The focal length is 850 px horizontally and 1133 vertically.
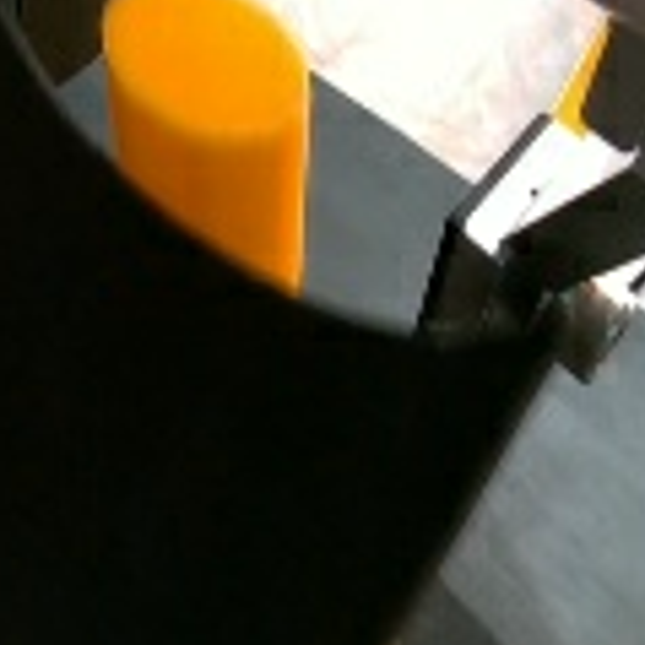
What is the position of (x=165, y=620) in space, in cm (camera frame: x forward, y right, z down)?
(10.8, -2.0, 2.9)

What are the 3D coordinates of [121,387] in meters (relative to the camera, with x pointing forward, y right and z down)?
(0.116, -0.028, 0.007)

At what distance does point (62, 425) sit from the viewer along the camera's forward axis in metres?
0.118

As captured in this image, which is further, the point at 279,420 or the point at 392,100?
the point at 392,100

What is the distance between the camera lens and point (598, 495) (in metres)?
0.370

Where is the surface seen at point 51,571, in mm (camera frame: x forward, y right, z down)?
(115, -38, 27)

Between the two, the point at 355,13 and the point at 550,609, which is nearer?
the point at 550,609

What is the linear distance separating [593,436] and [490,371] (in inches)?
12.11

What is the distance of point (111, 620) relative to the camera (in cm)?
11.1

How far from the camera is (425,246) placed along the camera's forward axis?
447 millimetres

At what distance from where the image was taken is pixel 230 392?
0.360ft

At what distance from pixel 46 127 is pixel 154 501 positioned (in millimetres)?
48

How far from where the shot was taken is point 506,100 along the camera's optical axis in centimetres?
59.3

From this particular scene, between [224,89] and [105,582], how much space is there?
53 millimetres

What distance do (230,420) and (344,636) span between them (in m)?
0.025

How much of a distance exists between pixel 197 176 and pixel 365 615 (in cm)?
4.9

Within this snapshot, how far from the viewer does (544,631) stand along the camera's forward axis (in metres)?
0.326

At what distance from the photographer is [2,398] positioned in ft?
0.404

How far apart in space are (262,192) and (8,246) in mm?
41

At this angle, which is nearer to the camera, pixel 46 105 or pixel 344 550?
pixel 344 550

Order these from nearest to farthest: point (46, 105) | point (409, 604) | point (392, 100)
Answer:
point (409, 604) → point (46, 105) → point (392, 100)

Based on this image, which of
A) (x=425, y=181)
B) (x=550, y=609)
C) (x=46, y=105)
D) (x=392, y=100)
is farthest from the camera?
(x=392, y=100)

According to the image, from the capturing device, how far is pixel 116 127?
0.403 feet
